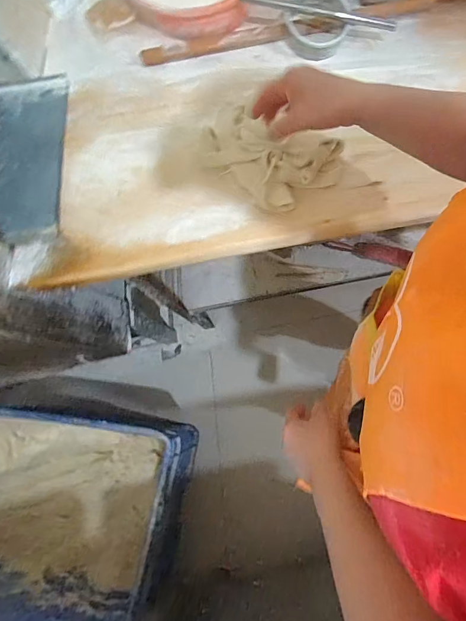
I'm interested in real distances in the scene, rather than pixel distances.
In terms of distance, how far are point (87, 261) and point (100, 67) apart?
39.3cm

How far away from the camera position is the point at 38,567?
1.25m

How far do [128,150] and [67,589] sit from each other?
111.7 cm

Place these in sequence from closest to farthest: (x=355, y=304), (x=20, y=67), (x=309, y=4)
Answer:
(x=309, y=4)
(x=20, y=67)
(x=355, y=304)

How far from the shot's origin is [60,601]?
1150mm

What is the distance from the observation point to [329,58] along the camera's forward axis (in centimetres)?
60.9

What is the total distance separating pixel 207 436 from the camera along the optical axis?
51.82 inches

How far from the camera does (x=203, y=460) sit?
1.27 metres

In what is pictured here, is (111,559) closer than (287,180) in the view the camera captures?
No

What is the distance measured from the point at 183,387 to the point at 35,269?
0.80 meters

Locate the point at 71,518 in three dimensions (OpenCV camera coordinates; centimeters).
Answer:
(-41.5, 55.0, 130.2)

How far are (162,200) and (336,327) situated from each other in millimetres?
863

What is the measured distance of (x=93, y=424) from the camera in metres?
1.07

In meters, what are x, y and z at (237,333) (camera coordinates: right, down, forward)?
(0.040, 0.056, 1.328)

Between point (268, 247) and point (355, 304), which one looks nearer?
point (268, 247)

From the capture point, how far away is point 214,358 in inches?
52.42

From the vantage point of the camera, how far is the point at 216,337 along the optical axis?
52.45 inches

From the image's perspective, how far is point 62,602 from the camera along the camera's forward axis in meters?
1.15

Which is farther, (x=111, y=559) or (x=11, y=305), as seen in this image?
(x=111, y=559)

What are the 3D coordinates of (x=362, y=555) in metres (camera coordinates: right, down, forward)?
(0.134, 0.227, 0.385)

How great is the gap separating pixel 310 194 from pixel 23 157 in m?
0.49

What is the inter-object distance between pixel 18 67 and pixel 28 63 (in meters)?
0.14

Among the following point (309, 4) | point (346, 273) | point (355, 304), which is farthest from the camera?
point (355, 304)
